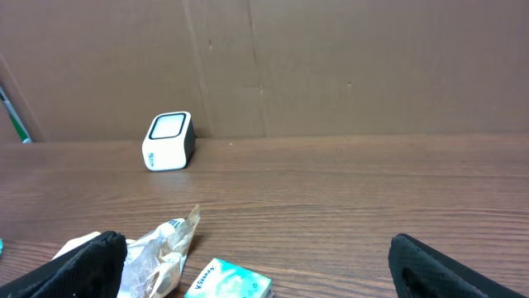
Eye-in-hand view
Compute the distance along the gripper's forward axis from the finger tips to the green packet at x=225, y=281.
11.4 centimeters.
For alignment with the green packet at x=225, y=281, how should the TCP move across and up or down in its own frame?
Left by 3.7 centimeters; down by 15.9 centimeters.
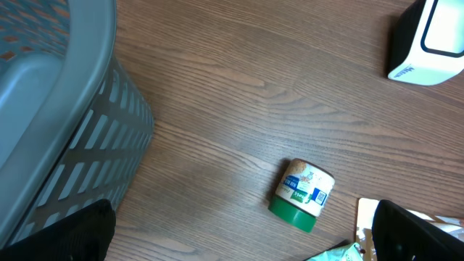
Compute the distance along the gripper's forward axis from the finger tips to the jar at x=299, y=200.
16.5 centimeters.
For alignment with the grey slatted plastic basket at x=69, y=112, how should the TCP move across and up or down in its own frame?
Left by 6.6 centimeters; up by 3.7 centimeters.
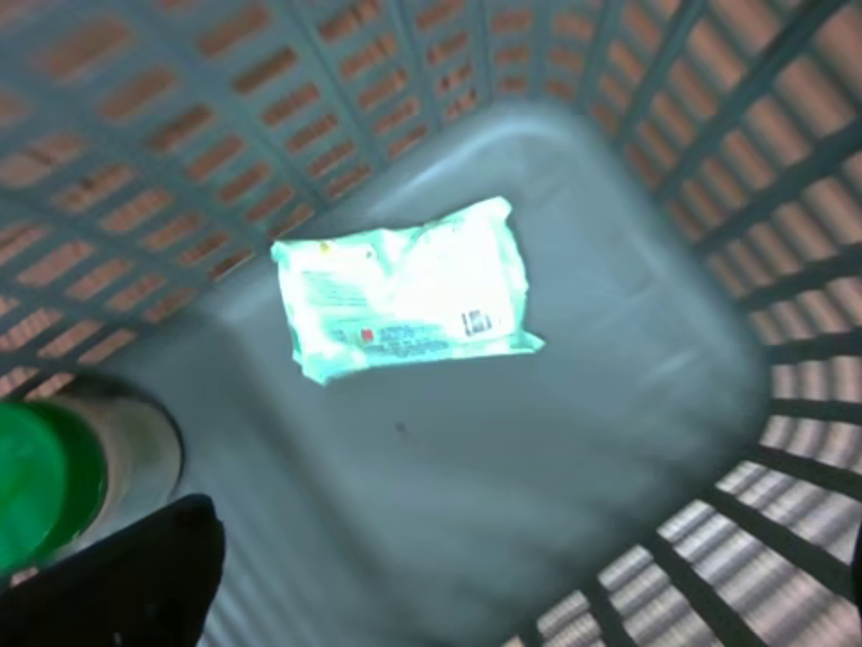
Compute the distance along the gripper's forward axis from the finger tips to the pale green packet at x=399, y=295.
19.4 centimeters.
